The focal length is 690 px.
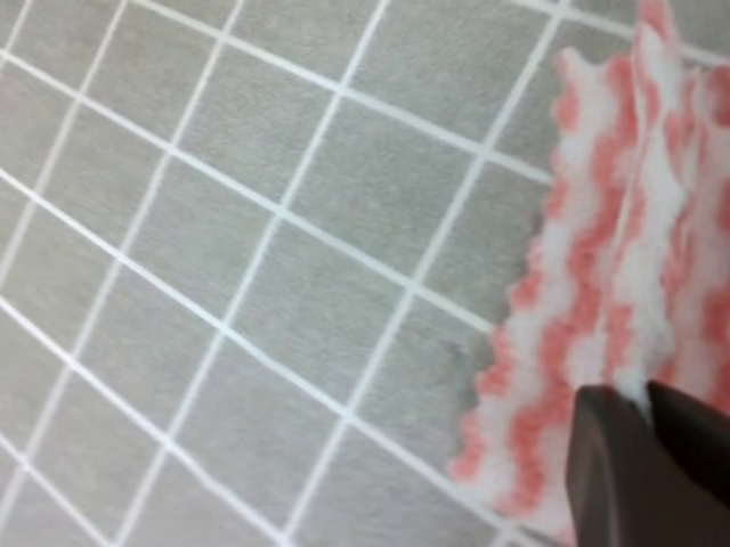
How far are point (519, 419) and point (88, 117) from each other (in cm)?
17.5

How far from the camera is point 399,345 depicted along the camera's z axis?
0.18 m

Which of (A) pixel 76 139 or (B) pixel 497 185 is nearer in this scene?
(B) pixel 497 185

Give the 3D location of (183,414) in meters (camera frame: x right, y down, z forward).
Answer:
(-0.050, 0.036, 0.206)

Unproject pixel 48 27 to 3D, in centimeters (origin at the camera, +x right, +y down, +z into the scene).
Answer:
(-11.0, -9.6, 25.2)

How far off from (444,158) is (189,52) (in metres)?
0.10

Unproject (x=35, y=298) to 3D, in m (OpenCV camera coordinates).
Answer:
(-0.108, 0.002, 0.239)

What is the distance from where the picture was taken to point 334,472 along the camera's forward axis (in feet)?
0.59

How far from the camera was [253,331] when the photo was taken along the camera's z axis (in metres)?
0.20

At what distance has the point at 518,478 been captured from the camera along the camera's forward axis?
15.5cm

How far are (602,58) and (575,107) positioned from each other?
0.50 inches

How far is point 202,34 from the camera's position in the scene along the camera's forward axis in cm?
21.9

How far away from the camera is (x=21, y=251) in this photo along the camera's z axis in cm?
24.5

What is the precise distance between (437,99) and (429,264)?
0.142 ft

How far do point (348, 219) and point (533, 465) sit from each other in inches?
3.11

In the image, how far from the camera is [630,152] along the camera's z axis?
0.15m

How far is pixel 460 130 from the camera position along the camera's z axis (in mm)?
177

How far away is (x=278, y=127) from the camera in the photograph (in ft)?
0.66

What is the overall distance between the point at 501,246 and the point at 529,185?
0.02 meters
